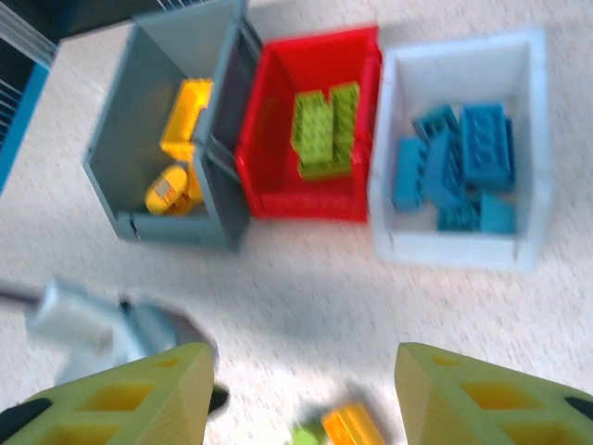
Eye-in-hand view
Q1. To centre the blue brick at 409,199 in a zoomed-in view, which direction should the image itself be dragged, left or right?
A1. Left

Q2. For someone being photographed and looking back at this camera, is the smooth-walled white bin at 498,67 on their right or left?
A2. Left

